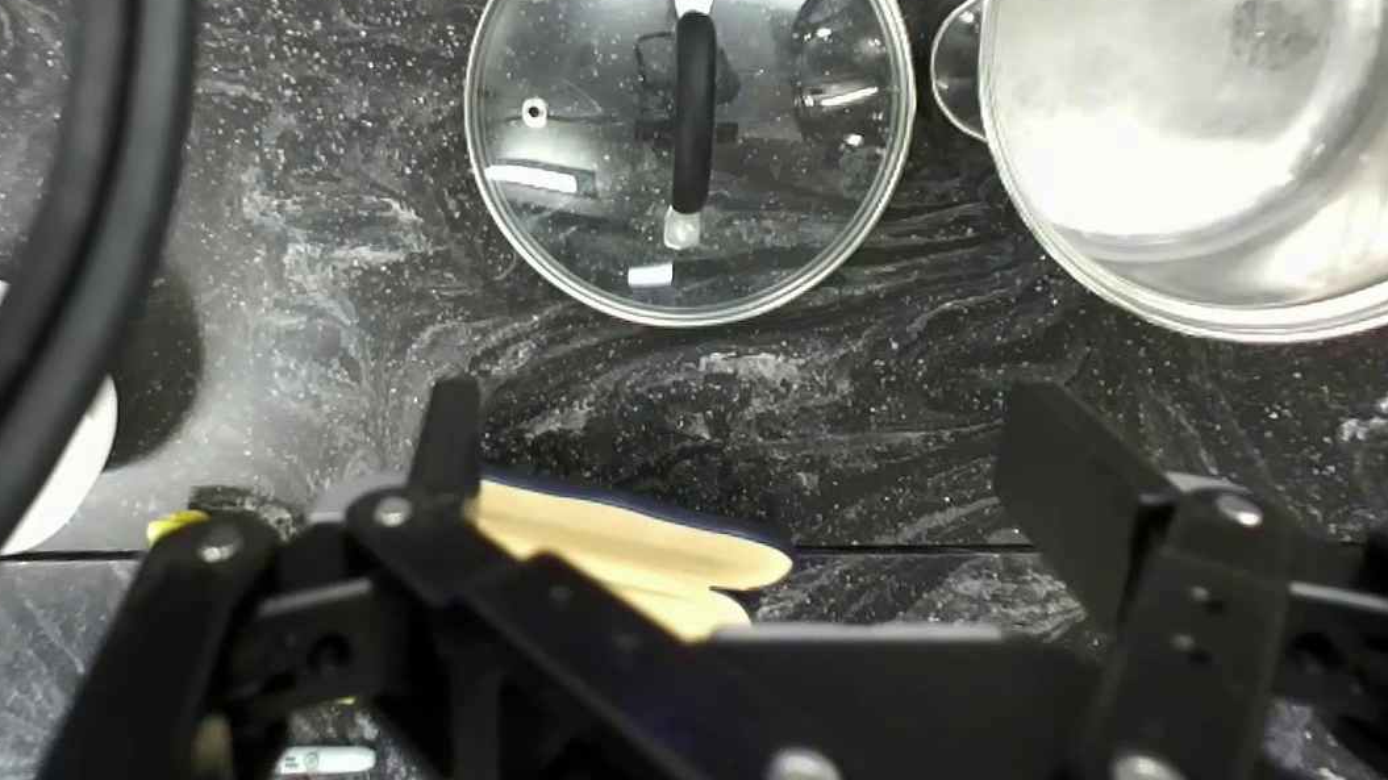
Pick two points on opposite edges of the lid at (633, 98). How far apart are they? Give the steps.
Actual size ≈ 17.0 cm
Edge pixels: (466, 98), (913, 98)
Size in pixels = 913 - 466 = 447 px
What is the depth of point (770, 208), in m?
0.381
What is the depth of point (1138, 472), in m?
0.126
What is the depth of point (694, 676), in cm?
8.0
